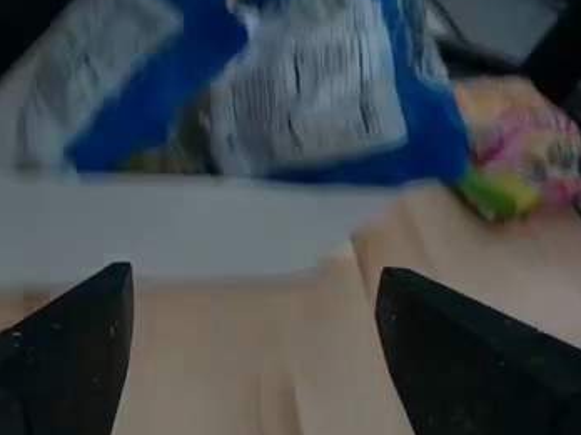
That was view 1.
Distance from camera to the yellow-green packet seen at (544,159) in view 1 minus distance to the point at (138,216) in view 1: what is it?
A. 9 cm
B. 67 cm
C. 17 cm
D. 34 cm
C. 17 cm
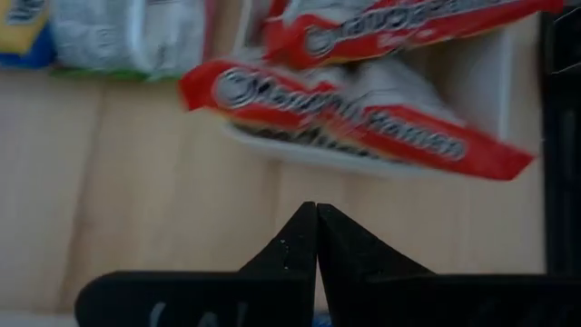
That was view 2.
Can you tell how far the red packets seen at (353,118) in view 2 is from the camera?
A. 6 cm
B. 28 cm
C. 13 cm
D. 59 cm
C. 13 cm
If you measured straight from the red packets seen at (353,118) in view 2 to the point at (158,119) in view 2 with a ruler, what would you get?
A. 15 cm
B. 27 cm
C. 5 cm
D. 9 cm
A. 15 cm
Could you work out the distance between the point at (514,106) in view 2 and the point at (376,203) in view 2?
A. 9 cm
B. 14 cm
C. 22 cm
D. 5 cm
B. 14 cm
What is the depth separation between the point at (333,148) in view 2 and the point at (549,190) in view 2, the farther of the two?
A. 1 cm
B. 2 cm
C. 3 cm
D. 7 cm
D. 7 cm
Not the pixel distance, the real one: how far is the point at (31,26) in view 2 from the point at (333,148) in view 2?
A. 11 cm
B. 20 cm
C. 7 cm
B. 20 cm
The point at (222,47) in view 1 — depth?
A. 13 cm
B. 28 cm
A. 13 cm
